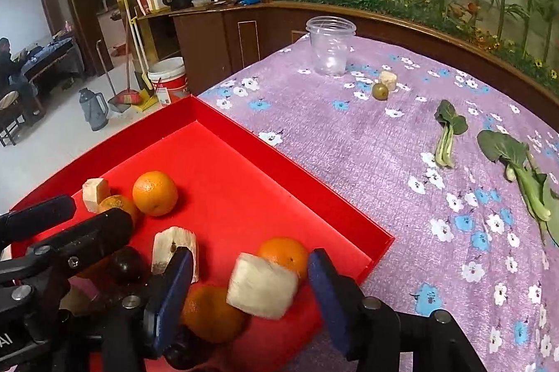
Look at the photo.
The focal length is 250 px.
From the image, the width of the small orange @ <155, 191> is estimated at thirty-five millimetres.
